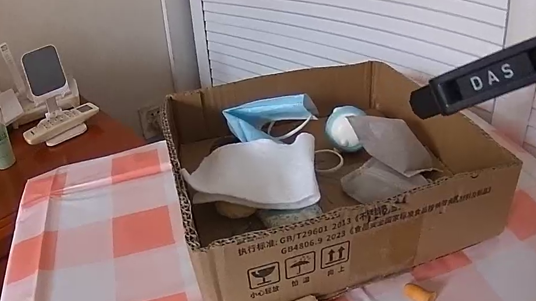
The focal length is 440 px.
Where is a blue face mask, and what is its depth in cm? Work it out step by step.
Position in the image: (246, 119)
Edges: (229, 127), (316, 111)
Apparent size = √((316 - 229)² + (127 - 111)²) = 88 px
Physical size ≈ 8.8 cm
Depth = focal length × physical size / apparent size = 440 × 8.8 / 88 = 44.0 cm
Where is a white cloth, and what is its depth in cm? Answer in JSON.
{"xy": [265, 174], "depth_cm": 35.8}
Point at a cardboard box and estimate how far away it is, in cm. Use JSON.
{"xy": [250, 266], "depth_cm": 26.3}
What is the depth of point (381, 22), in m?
0.61
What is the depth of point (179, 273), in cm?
34.1
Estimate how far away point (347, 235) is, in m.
0.27
